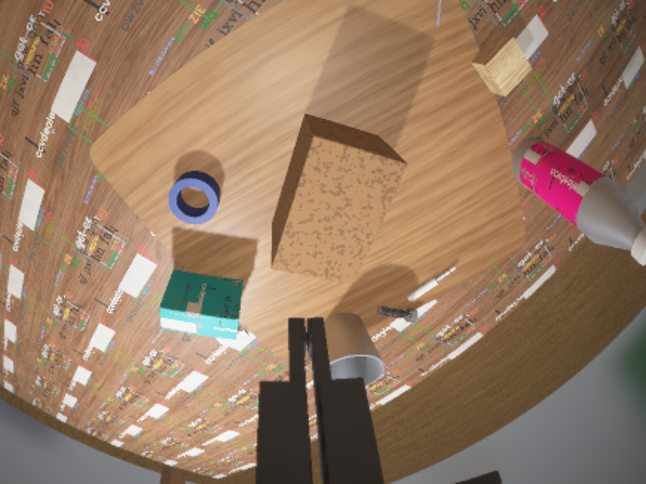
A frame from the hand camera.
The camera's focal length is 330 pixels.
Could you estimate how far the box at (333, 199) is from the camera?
24.1 centimeters
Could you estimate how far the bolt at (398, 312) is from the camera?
41.4 centimeters
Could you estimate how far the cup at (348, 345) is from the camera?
36.2 centimeters
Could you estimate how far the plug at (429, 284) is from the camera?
39.9 centimeters
